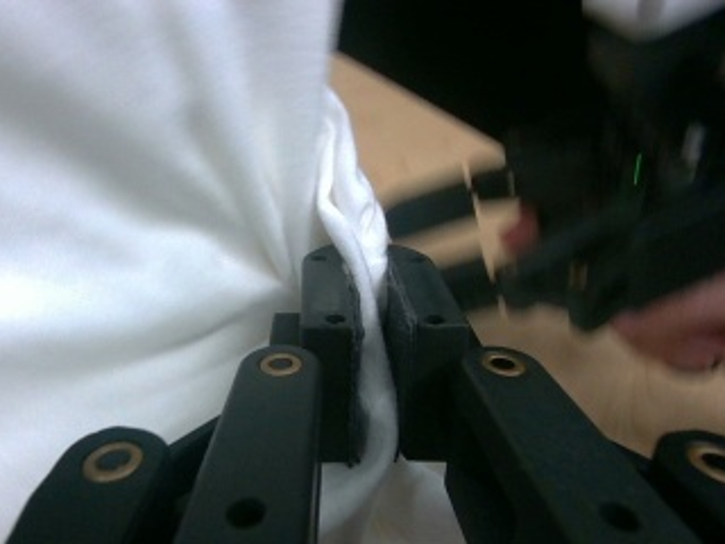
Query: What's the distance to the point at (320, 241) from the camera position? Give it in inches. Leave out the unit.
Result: 4.9
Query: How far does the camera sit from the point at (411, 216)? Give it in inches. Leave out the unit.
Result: 8.9
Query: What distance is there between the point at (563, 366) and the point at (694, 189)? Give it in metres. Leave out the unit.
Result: 0.140
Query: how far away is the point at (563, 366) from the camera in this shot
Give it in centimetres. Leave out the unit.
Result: 26.5
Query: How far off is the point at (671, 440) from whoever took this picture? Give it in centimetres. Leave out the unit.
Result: 6.3
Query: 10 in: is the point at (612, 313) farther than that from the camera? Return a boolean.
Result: false
